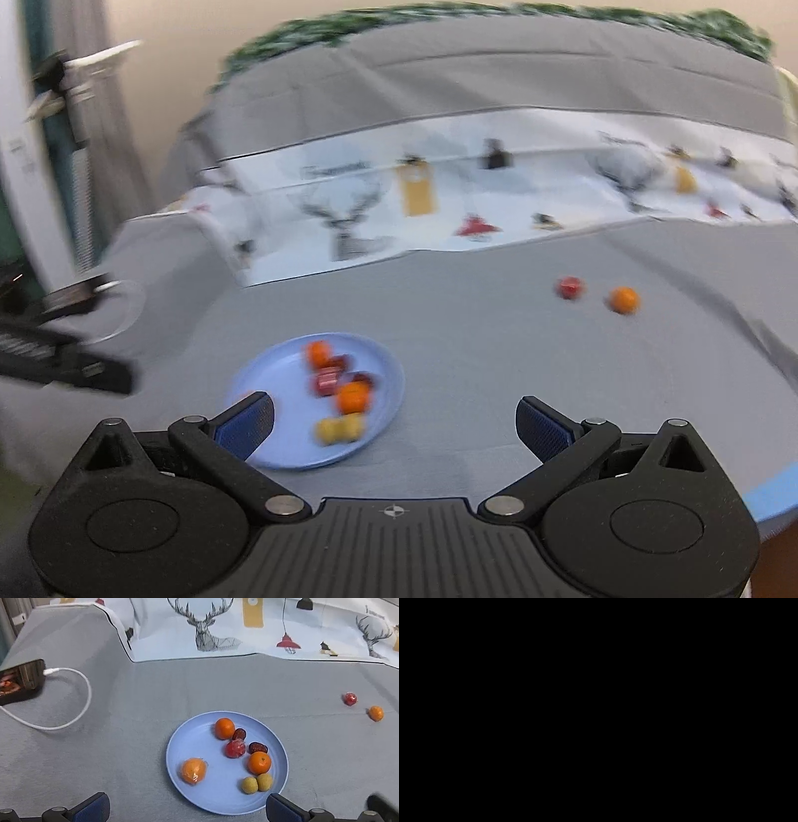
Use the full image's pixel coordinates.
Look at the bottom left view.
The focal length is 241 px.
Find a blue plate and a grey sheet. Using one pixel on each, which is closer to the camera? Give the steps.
Blue plate: at (215, 798), depth ≈ 34.8 cm
Grey sheet: at (145, 689), depth ≈ 49.8 cm
Comparison: 34.8 < 49.8
Answer: blue plate
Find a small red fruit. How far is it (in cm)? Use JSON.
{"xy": [349, 698], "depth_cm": 48.0}
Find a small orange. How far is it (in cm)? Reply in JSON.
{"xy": [375, 713], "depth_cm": 45.2}
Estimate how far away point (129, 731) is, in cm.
41.6
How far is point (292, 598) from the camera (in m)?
0.570
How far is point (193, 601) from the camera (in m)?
0.592
